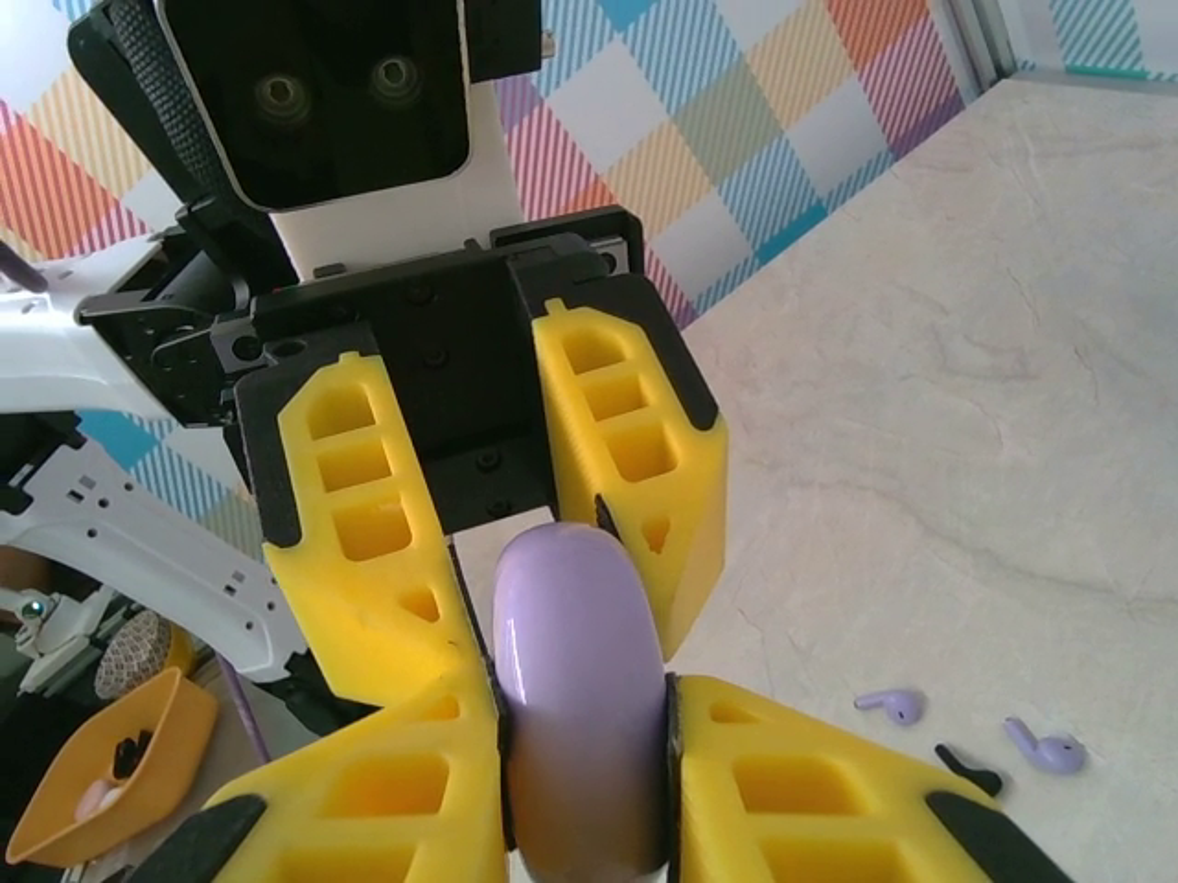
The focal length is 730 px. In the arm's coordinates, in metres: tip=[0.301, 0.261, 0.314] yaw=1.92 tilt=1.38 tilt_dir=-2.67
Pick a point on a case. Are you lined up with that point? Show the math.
Case: at (575, 665)
Going straight down, the gripper lands at: (591, 716)
Offset right in the picture: about 0.008 m (measured parallel to the ground, though from here the point appears left of the landing spot)
Offset up in the picture: about -0.004 m
Picture right, in the arm's axes = (cos(yaw), sin(yaw)) = (cos(1.92), sin(1.92)) = (-0.342, 0.940)
Picture up, in the arm's axes = (-sin(yaw), cos(yaw)) = (-0.940, -0.342)
Move = offset right * picture right + offset up * picture up = 0.008 * (-0.342, 0.940) + (-0.004) * (-0.940, -0.342) = (0.001, 0.009) m
Target = tip + move = (0.301, 0.261) + (0.001, 0.009) = (0.302, 0.270) m
Length of the move = sqrt(0.001^2 + 0.009^2) = 0.009 m
Lined up (within 0.02 m)? 0.009 < 0.02, so yes
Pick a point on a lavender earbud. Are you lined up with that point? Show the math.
Lavender earbud: at (893, 699)
Going straight down, the gripper lands at: (591, 716)
Offset right in the picture: about -0.010 m (measured parallel to the ground, though from here the point appears right of the landing spot)
Offset up in the picture: about 0.155 m
Picture right, in the arm's axes = (cos(yaw), sin(yaw)) = (cos(1.92), sin(1.92)) = (-0.342, 0.940)
Picture up, in the arm's axes = (-sin(yaw), cos(yaw)) = (-0.940, -0.342)
Move = offset right * picture right + offset up * picture up = -0.010 * (-0.342, 0.940) + 0.155 * (-0.940, -0.342) = (-0.142, -0.062) m
Target = tip + move = (0.301, 0.261) + (-0.142, -0.062) = (0.159, 0.199) m
Length of the move = sqrt((-0.142)^2 + (-0.062)^2) = 0.155 m
Lined up (within 0.02 m)? 0.155 >= 0.02, so no
